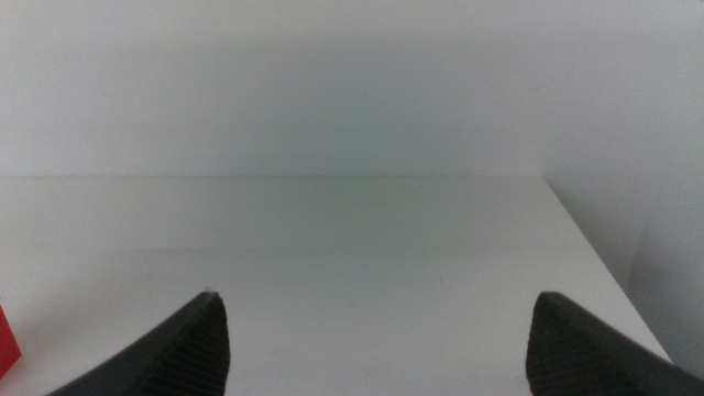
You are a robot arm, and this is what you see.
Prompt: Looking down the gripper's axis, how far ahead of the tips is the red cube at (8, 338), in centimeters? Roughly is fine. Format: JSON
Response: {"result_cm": 20}

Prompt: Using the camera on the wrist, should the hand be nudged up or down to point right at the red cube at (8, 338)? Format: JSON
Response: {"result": "down"}

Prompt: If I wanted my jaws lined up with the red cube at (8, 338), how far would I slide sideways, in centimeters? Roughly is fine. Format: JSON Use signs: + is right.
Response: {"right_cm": -26}

